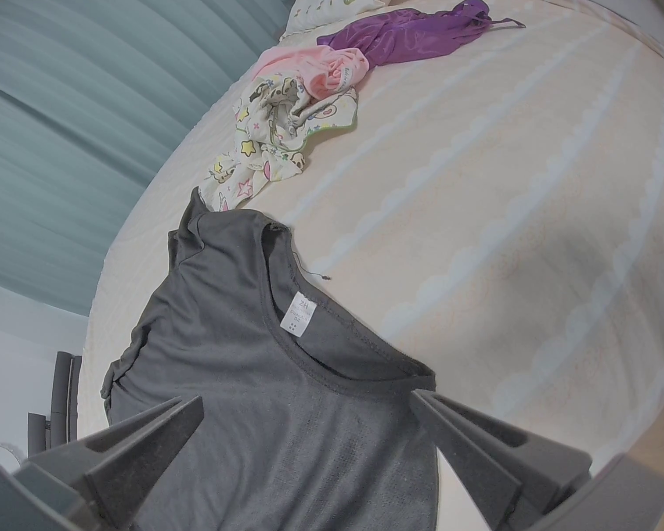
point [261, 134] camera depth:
26 cm
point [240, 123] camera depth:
26 cm
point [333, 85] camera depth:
26 cm
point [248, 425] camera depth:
16 cm
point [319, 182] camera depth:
24 cm
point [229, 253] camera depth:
25 cm
